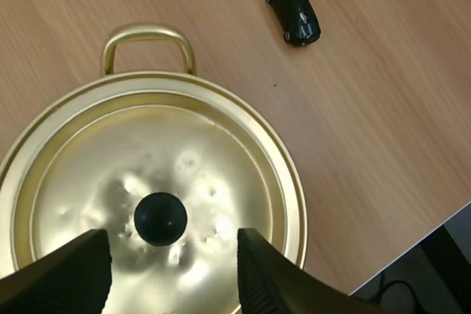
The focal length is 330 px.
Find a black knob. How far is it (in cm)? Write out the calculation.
Location: (160, 217)
Edge pixels: (160, 192), (160, 245)
Apparent size = 245 − 192 = 53 px
Actual size ≈ 2.6 cm
Distance = focal length × actual size / apparent size = 330 × 2.6 / 53 = 16.2 cm
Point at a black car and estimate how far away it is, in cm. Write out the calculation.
Location: (292, 7)
Edge pixels: (278, 18), (309, 3)
Apparent size = √((309 − 278)² + (18 − 3)²) = 34 px
Actual size ≈ 2.9 cm
Distance = focal length × actual size / apparent size = 330 × 2.9 / 34 = 28.1 cm
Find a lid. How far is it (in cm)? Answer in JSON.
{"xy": [133, 136], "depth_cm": 18.4}
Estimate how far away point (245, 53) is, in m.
0.28
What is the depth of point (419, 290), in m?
0.91
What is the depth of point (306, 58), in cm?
29.4
